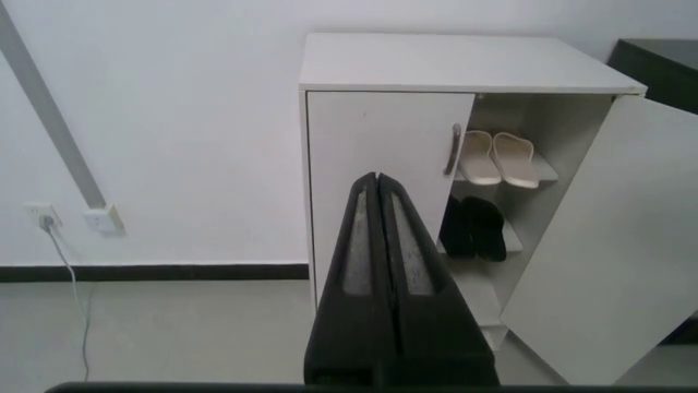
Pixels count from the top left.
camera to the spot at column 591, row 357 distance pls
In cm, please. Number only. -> 70.5
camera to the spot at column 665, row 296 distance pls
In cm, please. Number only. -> 55.5
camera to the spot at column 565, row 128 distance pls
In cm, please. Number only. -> 65.3
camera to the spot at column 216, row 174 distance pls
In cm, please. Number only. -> 86.5
